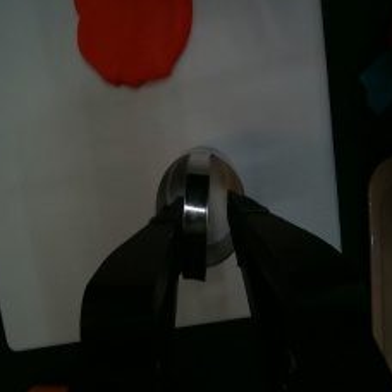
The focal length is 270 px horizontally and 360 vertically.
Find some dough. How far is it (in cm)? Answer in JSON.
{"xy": [131, 21], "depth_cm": 18.3}
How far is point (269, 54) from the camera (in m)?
0.182
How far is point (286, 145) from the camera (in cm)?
18.8
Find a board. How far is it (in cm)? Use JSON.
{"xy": [41, 162], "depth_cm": 20.5}
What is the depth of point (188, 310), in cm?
20.9
